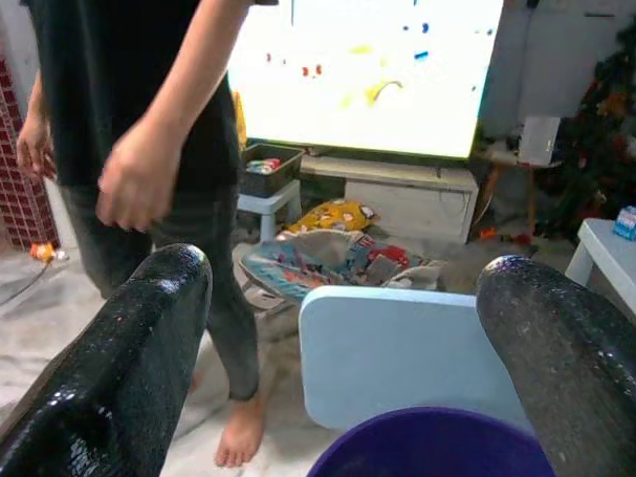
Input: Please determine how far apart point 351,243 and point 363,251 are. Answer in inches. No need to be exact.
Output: Just about 2 inches.
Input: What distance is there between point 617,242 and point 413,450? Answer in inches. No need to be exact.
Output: Roughly 34 inches in a straight line.
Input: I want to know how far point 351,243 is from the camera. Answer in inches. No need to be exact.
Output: Approximately 56 inches.
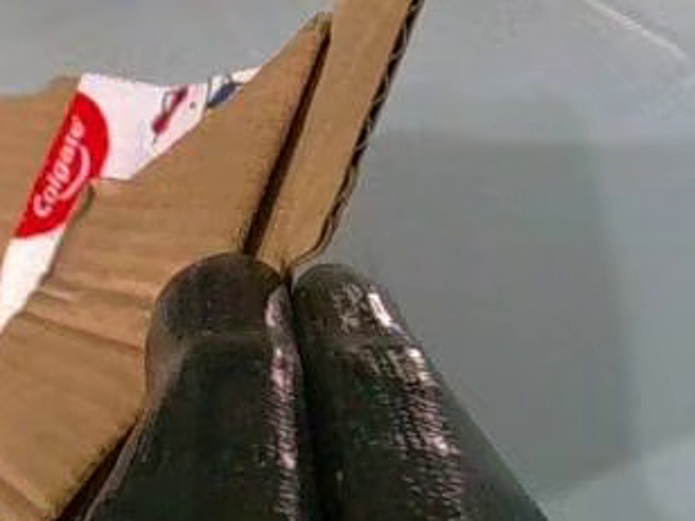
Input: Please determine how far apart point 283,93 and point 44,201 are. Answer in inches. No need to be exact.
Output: Just about 3 inches.
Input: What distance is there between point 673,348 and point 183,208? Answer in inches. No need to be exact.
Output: Roughly 3 inches in a straight line.
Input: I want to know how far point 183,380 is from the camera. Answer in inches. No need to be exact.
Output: Approximately 3 inches.
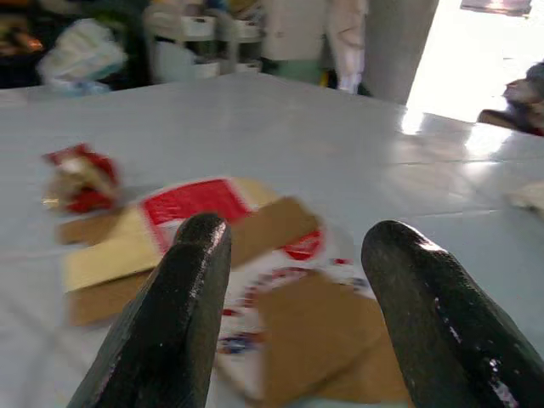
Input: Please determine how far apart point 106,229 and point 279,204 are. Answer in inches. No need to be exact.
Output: Just about 5 inches.
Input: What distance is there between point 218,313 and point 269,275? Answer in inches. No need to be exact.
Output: Roughly 6 inches in a straight line.
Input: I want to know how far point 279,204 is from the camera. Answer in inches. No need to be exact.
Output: Approximately 10 inches.
